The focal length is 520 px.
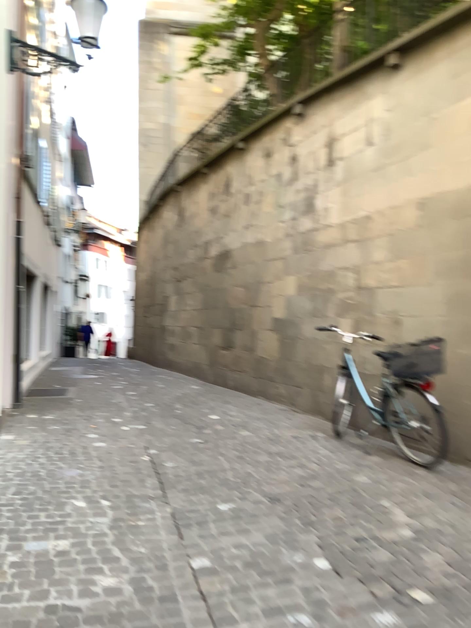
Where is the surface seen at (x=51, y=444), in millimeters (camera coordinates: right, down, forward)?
(-1674, 1252, 4766)

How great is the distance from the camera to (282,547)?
9.48 ft

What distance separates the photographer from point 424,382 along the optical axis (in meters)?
4.27

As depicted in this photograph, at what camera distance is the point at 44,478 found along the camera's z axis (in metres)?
3.87

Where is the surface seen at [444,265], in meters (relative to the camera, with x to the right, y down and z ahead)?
(1.84, -0.37, 4.59)

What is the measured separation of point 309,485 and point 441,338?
1.78m

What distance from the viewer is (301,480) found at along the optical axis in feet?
13.1

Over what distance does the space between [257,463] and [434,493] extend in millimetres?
1426

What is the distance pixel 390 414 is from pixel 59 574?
308 centimetres

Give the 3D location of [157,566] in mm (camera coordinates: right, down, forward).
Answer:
(-395, 1323, 2656)

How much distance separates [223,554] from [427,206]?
3536 millimetres

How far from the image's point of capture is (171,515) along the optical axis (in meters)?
3.35

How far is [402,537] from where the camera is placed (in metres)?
3.00

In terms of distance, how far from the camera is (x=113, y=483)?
389 centimetres

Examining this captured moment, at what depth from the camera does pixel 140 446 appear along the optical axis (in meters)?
4.93

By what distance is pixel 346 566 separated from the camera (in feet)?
8.71
